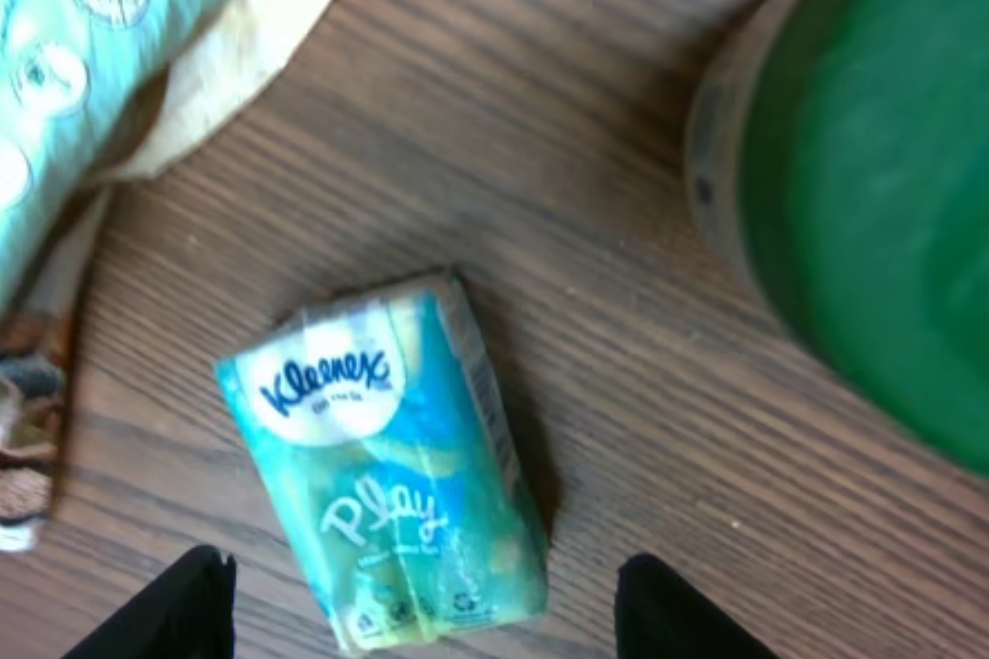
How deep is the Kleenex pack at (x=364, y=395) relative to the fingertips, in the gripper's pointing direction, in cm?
5.5 centimeters along the approach axis.

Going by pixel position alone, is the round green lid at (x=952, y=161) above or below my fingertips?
The round green lid at (x=952, y=161) appears above the fingertips in the picture.

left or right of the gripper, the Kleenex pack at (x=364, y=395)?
Left, that's it.

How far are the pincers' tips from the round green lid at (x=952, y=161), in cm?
The round green lid at (x=952, y=161) is 7.4 centimeters away.

